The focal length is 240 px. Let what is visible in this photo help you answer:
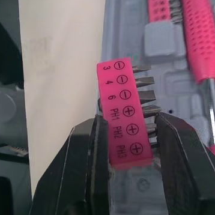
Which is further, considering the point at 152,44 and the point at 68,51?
the point at 68,51

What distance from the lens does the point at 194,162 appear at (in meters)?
0.063

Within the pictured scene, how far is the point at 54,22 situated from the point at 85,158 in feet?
0.676

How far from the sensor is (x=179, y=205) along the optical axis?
0.067m

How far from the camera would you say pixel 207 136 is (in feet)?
0.459

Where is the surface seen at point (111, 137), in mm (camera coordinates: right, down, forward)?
(2, 12, 94)

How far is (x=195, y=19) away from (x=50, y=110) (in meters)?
0.133

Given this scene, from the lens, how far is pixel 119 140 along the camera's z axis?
3.63 inches

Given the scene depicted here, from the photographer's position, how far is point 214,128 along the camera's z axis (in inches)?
5.52

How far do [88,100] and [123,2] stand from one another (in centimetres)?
9.6

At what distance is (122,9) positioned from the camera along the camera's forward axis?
205 millimetres

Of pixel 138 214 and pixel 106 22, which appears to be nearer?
pixel 138 214

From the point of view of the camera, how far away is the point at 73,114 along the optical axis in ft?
0.624

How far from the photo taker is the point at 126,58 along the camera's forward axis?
10.6 cm

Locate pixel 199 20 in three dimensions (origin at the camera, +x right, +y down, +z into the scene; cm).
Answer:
(6.6, -6.2, 16.5)

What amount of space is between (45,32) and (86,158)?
201 millimetres

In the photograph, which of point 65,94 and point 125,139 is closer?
point 125,139

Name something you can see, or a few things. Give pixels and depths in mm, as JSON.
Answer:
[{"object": "pink bit holder", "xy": [125, 114], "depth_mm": 96}]
